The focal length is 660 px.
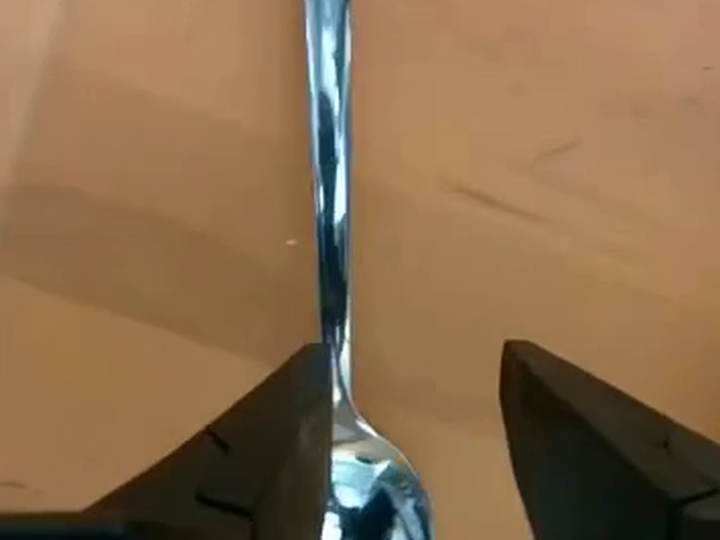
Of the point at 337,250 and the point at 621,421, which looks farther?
the point at 337,250

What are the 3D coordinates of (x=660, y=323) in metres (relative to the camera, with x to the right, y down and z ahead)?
(0.063, 0.011, 0.137)

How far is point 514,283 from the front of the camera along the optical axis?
134mm

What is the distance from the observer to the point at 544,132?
12.8cm

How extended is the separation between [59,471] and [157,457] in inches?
0.80

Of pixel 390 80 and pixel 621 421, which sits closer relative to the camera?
pixel 621 421

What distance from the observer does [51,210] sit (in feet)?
0.416

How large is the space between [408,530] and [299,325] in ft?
0.162

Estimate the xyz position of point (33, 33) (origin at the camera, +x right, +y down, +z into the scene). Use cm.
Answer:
(-5.9, -4.3, 12.0)

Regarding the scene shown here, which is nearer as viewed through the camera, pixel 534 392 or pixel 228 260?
pixel 534 392

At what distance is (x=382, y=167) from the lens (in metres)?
0.129

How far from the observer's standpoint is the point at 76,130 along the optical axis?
0.406ft

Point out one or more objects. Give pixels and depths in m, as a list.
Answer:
- silver spoon [325, 147]: 0.125 m

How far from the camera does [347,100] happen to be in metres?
0.124

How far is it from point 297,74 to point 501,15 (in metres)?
0.040

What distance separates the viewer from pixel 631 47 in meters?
0.125

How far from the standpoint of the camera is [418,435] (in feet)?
0.460
